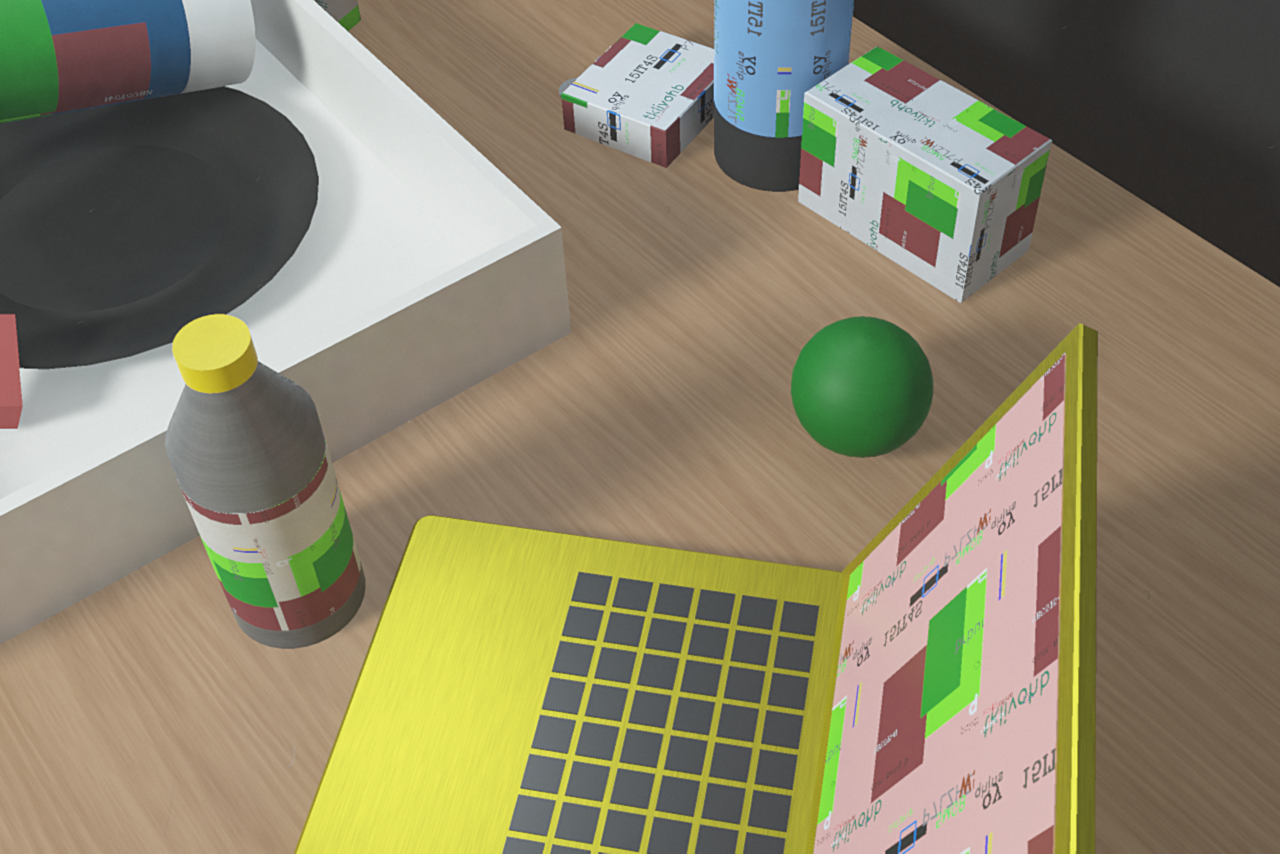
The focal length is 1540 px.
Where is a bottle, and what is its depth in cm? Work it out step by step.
Pixel: (262, 489)
Endpoints: (190, 508), (328, 452)
Size in the image = sqrt((328 - 190)^2 + (508 - 452)^2) = 149 px
Actual size ≈ 6.0 cm
Depth = focal length * actual size / size in the image = 1540 * 6.0 / 149 = 62.0 cm
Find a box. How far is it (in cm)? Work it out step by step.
Pixel: (921, 171)
Endpoints: (803, 111), (1031, 235)
Size in the image = sqrt((1031 - 803)^2 + (235 - 111)^2) = 260 px
Actual size ≈ 14.2 cm
Depth = focal length * actual size / size in the image = 1540 * 14.2 / 260 = 84.1 cm
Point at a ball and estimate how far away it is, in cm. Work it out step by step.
Pixel: (862, 387)
Endpoints: (812, 437), (912, 337)
Size in the image = sqrt((912 - 812)^2 + (437 - 337)^2) = 141 px
Actual size ≈ 6.7 cm
Depth = focal length * actual size / size in the image = 1540 * 6.7 / 141 = 73.2 cm
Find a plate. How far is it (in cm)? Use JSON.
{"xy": [145, 220], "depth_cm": 88.8}
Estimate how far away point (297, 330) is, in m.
0.831
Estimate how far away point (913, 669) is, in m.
0.583
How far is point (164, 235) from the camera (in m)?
0.879
